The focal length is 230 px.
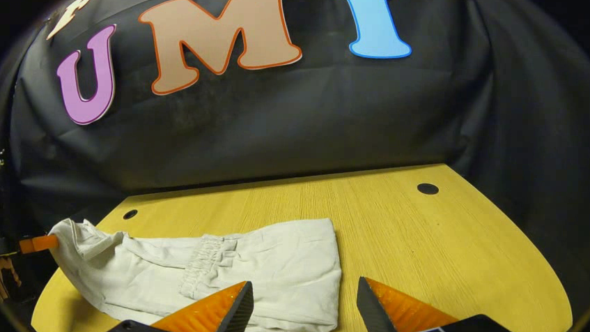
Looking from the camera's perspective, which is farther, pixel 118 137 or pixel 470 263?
pixel 118 137

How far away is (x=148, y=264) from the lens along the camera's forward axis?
334mm

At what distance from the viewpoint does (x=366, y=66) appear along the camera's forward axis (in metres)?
0.492

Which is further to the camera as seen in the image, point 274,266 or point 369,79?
point 369,79

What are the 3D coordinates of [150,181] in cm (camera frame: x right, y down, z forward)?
(-47.7, 4.3, 62.3)

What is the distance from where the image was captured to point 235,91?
515 millimetres

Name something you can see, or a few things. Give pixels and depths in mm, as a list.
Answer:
- trousers (272,263): 307 mm
- table (446,263): 268 mm
- waistband (207,257): 314 mm

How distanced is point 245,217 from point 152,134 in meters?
0.386

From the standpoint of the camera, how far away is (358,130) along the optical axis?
55.8 centimetres

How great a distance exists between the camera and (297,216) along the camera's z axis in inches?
18.64

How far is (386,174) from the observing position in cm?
58.8

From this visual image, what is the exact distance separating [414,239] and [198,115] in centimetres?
59.0

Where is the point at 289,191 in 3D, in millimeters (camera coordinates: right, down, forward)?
(-15, 76, 584)

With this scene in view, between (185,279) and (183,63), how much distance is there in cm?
53.0

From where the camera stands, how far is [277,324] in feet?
0.663

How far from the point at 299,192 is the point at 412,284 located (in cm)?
37.9

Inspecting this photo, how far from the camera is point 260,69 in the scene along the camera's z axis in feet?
1.627

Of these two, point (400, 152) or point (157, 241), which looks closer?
point (157, 241)
